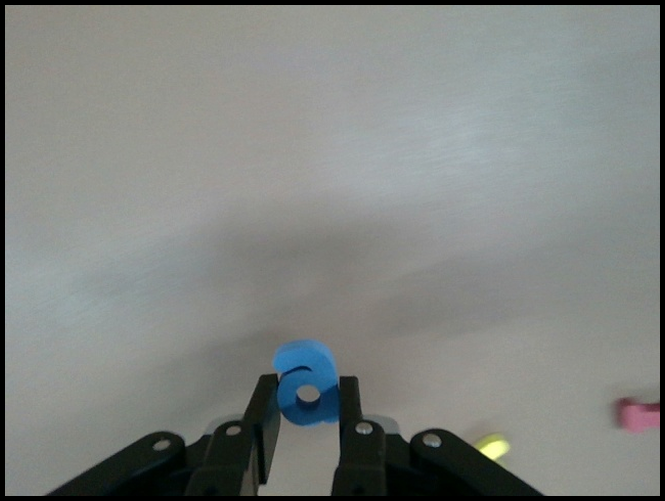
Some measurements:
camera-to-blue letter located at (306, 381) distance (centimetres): 15
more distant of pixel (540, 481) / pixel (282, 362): pixel (540, 481)
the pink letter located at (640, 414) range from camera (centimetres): 21
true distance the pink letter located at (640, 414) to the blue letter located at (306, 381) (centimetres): 19
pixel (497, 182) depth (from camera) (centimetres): 20
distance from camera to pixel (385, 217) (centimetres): 21
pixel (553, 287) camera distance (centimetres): 21
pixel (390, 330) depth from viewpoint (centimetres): 21
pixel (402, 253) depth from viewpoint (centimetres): 21
